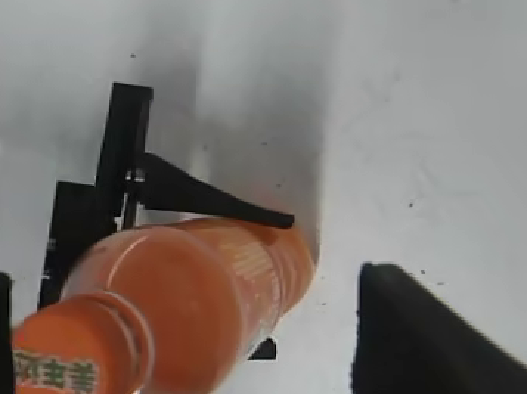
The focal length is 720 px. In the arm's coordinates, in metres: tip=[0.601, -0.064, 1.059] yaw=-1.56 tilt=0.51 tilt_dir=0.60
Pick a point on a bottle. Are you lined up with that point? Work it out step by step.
Bottle: pixel (204, 289)
Where the gripper would land: (330, 216)
Error right in the image ≈ -0.019 m
Error up in the image ≈ -0.009 m
Image right, in the arm's axes = (cos(yaw), sin(yaw)) = (cos(-1.56), sin(-1.56)) = (0.011, -1.000)
Image up, in the arm's axes = (-sin(yaw), cos(yaw)) = (1.000, 0.011)
Move = error right · image right + error up · image up = -0.019 · (0.011, -1.000) + (-0.009) · (1.000, 0.011) = (-0.009, 0.019) m
New position = tip + move = (0.601, -0.064) + (-0.009, 0.019) = (0.592, -0.045) m
Length of the move = √((-0.009)² + 0.019²) = 0.021 m
Lined up (within 0.02 m)? 0.021 ≥ 0.02, so no
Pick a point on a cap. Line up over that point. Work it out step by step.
Cap: pixel (68, 368)
Where the gripper would land: (330, 216)
Error right in the image ≈ -0.038 m
Error up in the image ≈ -0.020 m
Image right, in the arm's axes = (cos(yaw), sin(yaw)) = (cos(-1.56), sin(-1.56)) = (0.011, -1.000)
Image up, in the arm's axes = (-sin(yaw), cos(yaw)) = (1.000, 0.011)
Move = error right · image right + error up · image up = -0.038 · (0.011, -1.000) + (-0.020) · (1.000, 0.011) = (-0.020, 0.038) m
New position = tip + move = (0.601, -0.064) + (-0.020, 0.038) = (0.581, -0.026) m
Length of the move = √((-0.020)² + 0.038²) = 0.043 m
Lined up to begin with (within 0.02 m)? 0.043 ≥ 0.02, so no
